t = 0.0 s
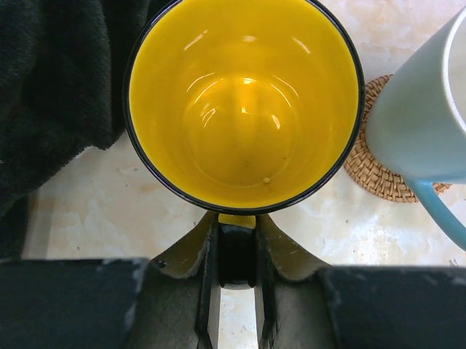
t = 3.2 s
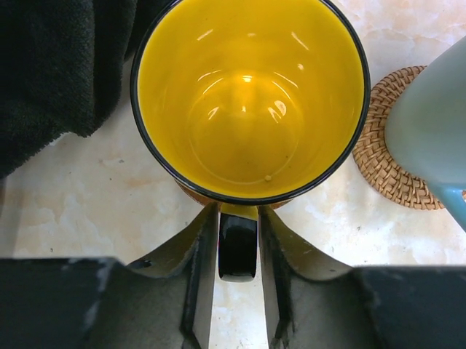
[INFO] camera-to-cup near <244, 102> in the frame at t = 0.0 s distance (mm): 175
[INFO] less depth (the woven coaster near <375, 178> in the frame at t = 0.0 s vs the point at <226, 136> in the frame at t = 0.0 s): point at <226, 136> in the frame at t = 0.0 s
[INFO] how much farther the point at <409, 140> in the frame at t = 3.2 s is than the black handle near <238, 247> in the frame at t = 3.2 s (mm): 47
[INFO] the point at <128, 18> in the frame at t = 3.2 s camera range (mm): 150
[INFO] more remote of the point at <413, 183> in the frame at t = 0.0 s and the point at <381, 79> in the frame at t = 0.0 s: point at <381, 79> in the frame at t = 0.0 s
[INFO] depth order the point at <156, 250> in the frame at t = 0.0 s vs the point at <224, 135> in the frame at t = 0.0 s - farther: point at <156, 250> in the frame at t = 0.0 s
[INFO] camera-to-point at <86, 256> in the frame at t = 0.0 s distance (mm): 220
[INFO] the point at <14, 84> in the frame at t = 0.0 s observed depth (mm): 120
